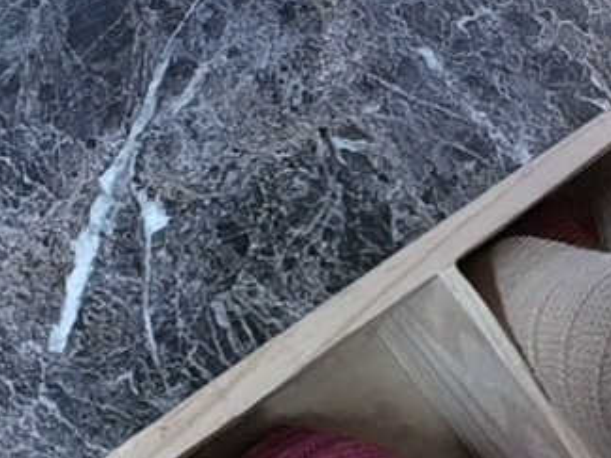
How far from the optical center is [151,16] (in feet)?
0.598

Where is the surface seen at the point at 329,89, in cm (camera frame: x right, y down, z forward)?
(0.6, -4.0, 18.1)

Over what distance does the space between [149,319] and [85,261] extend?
0.022 m

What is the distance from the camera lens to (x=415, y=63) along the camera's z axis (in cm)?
18.8

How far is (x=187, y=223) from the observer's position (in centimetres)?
16.3

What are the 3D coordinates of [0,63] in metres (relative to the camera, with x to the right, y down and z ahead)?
(-0.089, -0.049, 0.172)

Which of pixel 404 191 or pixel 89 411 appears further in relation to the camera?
pixel 404 191

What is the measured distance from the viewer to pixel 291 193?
0.169 metres

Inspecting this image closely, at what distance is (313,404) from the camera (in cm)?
14.9

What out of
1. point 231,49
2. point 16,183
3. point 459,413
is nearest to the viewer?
point 459,413

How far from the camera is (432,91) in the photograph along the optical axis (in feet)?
0.610

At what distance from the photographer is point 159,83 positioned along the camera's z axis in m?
0.175

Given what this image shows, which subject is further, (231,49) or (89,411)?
(231,49)

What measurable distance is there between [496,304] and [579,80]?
112 millimetres

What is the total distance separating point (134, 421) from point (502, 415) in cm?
8.4

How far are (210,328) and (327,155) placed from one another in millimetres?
56

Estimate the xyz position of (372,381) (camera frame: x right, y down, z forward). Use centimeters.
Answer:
(1.6, 3.7, 15.3)

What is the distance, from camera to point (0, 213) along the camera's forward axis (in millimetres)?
157

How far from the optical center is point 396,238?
169mm

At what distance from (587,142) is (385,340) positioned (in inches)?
2.64

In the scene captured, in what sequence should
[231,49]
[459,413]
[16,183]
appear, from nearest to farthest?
1. [459,413]
2. [16,183]
3. [231,49]

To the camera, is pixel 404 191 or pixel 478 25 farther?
pixel 478 25
